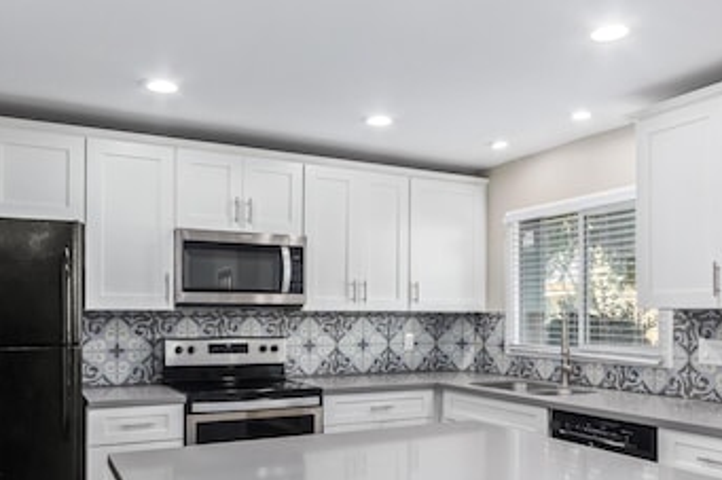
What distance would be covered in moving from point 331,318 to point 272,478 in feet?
9.70

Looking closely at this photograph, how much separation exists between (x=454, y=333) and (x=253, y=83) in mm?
2544

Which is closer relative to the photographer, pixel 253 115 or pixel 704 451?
pixel 704 451

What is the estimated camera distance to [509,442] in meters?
1.95

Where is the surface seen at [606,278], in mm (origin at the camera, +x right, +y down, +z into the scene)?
(1396, 223, 3805)

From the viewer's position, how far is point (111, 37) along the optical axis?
2.64 metres

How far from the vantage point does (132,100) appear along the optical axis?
3.40 m

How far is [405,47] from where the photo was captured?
2.73 meters

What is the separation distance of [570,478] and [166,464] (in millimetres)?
1005

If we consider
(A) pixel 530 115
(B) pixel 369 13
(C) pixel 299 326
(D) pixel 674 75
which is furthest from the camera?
(C) pixel 299 326

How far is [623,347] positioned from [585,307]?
1.15 feet

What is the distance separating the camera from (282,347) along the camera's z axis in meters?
4.14

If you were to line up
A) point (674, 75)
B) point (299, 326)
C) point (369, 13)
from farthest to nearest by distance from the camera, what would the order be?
point (299, 326) > point (674, 75) > point (369, 13)

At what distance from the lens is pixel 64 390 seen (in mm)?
2940

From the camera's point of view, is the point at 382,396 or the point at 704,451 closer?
the point at 704,451

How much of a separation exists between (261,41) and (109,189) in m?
1.38

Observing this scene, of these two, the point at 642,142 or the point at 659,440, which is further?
the point at 642,142

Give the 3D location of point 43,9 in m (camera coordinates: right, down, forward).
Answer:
(-1.08, -0.78, 2.42)

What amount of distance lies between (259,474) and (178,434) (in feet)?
6.31

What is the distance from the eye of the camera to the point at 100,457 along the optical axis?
3170 mm

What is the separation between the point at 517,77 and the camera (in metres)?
3.03

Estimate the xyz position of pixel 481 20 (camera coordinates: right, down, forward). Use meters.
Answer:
(0.43, -0.77, 2.47)

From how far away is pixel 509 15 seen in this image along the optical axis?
2435 mm
